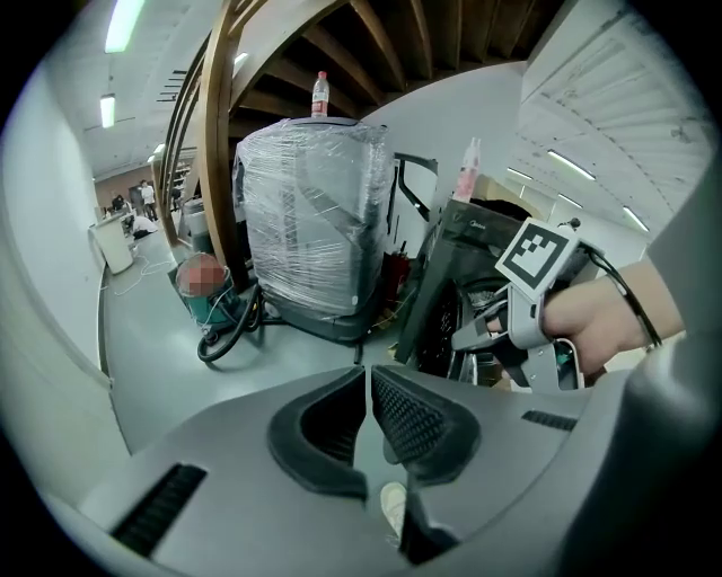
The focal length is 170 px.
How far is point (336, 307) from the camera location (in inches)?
32.25

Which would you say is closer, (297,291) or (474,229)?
(474,229)

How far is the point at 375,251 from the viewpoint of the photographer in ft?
2.612

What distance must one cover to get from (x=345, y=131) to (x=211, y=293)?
0.973 m

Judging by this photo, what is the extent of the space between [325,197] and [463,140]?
1.641 metres

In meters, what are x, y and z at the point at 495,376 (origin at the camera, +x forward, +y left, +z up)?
(0.691, -0.685, -0.468)

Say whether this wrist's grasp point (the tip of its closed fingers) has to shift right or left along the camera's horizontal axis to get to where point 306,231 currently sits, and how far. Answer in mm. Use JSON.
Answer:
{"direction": "left", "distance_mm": 235}

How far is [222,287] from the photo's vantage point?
0.790 meters

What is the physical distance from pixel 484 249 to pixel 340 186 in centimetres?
52.8

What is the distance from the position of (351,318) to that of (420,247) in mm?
894

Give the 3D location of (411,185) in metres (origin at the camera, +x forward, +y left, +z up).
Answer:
(1.157, -0.362, 0.773)

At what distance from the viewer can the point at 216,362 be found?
72.6 centimetres

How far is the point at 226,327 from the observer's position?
0.844 m

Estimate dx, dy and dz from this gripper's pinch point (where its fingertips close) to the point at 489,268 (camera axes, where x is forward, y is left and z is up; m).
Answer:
(0.364, -0.395, 0.112)

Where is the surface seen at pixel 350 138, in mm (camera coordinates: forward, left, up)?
(459, 44, 496)

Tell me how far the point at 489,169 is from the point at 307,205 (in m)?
1.806

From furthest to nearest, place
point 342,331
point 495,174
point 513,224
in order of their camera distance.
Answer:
point 495,174 > point 342,331 > point 513,224

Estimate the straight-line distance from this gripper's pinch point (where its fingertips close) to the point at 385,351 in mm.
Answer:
945

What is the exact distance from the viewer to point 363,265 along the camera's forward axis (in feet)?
2.477

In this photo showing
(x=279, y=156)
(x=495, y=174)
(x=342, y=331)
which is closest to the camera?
(x=279, y=156)

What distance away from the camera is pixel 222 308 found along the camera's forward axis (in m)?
0.730

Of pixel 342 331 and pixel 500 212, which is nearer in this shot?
pixel 500 212

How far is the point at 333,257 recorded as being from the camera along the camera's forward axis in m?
0.685

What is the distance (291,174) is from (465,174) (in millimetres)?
600

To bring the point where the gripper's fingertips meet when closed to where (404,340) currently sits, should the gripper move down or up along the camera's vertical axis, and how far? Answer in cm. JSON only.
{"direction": "down", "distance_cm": 21.5}

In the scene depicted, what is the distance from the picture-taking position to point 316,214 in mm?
602
